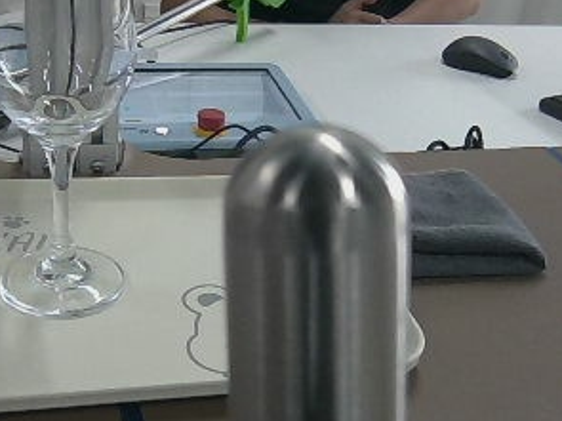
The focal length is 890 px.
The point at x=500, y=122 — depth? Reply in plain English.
The distance between the lens and the point at x=500, y=122 is 1.110 m.
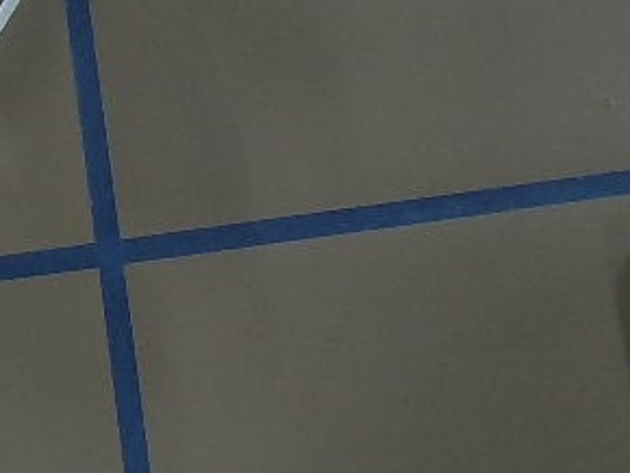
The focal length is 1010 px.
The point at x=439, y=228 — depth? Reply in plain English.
The distance between the lens and the point at x=439, y=228 is 0.409 m.
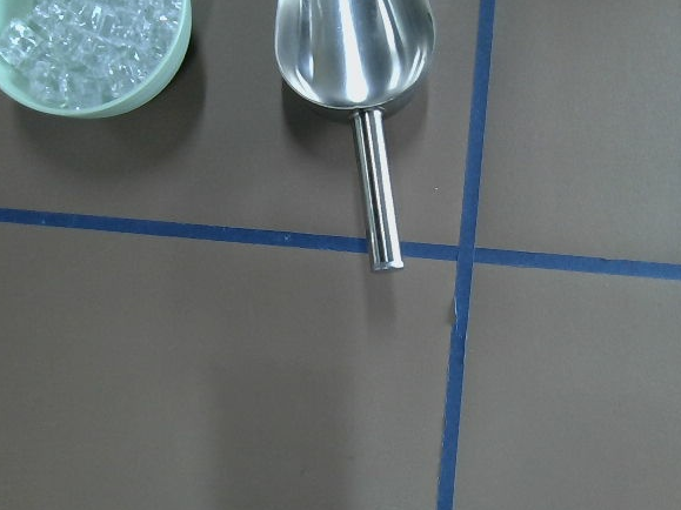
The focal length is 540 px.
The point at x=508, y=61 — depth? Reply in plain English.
The distance between the lens and the point at x=508, y=61 is 0.359 m.
